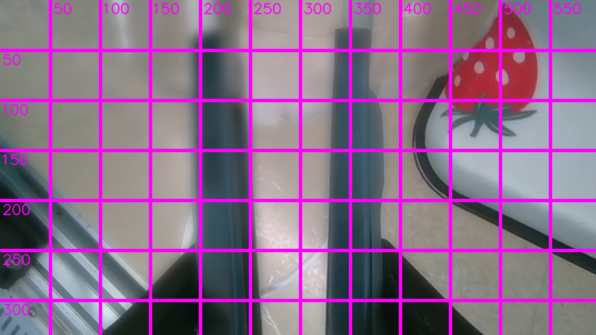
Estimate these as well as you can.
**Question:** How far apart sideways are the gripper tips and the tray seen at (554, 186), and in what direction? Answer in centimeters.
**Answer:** right by 17.1 cm

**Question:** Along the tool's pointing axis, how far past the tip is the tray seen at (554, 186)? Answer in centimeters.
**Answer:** 14.8 cm

